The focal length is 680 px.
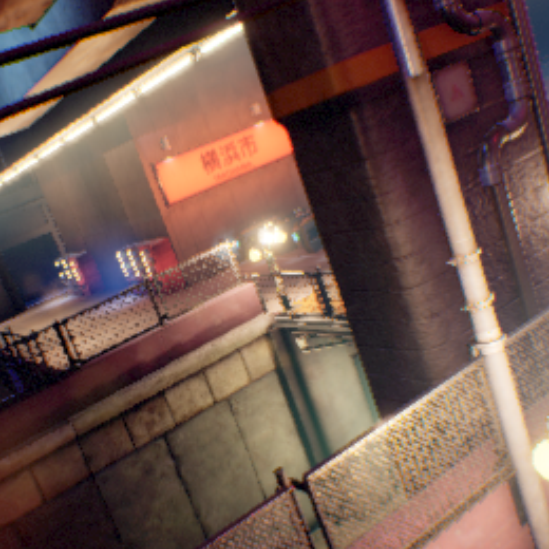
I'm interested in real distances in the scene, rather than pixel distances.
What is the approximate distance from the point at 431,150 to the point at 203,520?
1345 centimetres

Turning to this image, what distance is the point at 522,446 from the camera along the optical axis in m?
6.37

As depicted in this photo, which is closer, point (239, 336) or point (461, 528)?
point (461, 528)

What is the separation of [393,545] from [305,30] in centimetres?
537

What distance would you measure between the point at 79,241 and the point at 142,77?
870 inches

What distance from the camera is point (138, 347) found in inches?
630

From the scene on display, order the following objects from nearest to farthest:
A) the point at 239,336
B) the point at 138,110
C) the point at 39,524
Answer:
the point at 39,524 → the point at 239,336 → the point at 138,110

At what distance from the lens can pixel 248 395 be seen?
17572 millimetres

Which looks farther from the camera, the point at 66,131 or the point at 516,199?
the point at 66,131

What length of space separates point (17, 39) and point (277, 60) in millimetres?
6670

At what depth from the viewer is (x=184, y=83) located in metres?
26.0

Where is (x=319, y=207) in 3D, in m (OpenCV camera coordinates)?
(0.51, -0.81, 8.86)

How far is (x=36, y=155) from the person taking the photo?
19495mm

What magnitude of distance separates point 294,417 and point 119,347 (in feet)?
17.5

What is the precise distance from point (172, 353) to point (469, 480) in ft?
35.5

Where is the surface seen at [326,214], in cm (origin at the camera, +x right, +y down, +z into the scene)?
(59, -73, 882)

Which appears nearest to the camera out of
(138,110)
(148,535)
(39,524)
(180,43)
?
(180,43)

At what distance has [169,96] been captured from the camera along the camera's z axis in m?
25.6

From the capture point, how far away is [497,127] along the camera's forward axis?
8.64 m

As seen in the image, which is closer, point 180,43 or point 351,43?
point 180,43

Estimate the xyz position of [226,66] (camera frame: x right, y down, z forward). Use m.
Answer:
(-2.05, -8.03, 27.11)

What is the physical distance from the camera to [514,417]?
631 centimetres

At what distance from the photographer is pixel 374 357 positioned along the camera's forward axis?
30.1 feet
